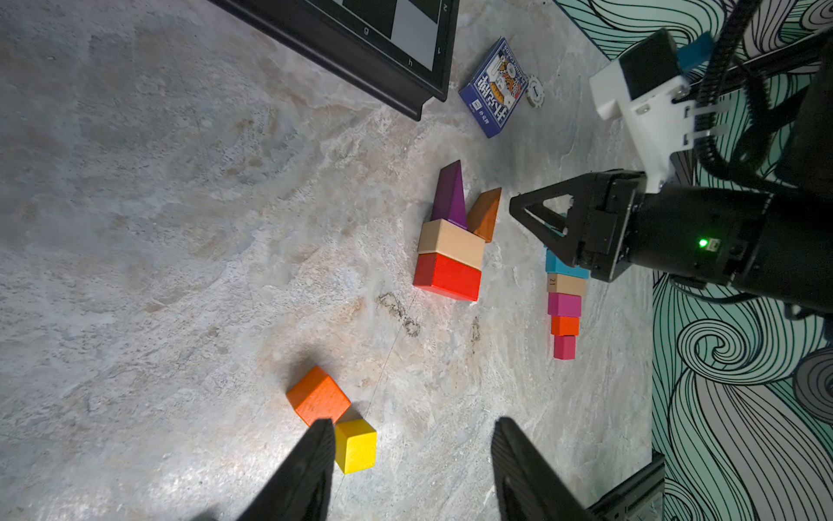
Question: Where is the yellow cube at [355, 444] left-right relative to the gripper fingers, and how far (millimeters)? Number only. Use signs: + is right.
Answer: -41

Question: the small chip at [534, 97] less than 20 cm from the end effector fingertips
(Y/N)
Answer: N

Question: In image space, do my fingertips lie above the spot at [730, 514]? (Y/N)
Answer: Y

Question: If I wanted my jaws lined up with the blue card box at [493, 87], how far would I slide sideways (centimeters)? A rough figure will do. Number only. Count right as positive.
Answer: 9

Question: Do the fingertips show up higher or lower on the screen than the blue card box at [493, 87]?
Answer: lower

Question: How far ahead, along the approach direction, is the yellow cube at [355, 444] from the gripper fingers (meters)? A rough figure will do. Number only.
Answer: 0.08

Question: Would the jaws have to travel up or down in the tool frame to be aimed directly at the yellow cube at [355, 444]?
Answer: down

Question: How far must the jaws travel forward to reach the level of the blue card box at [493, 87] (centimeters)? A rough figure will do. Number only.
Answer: 30

